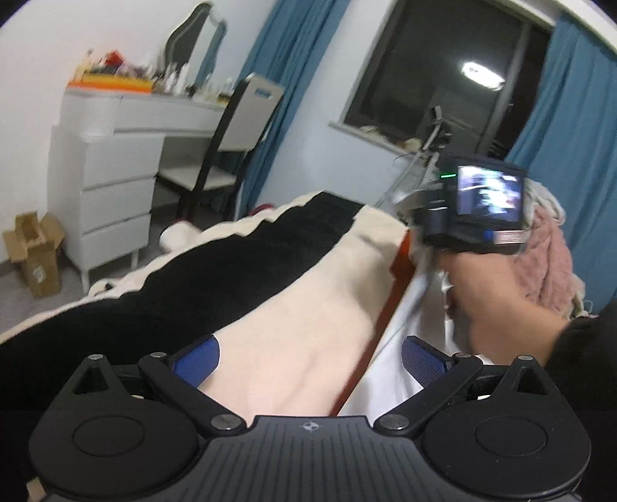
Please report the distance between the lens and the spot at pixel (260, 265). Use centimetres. 31.2 cm from the camera.
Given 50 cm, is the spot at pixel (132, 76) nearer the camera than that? No.
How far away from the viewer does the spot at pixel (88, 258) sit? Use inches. Maybe 34.7 in.
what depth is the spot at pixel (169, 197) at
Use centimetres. I'd estimate 163.1 cm.
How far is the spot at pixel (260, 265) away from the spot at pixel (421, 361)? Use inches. The distance is about 9.0 in.
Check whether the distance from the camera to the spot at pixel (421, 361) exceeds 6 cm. Yes.
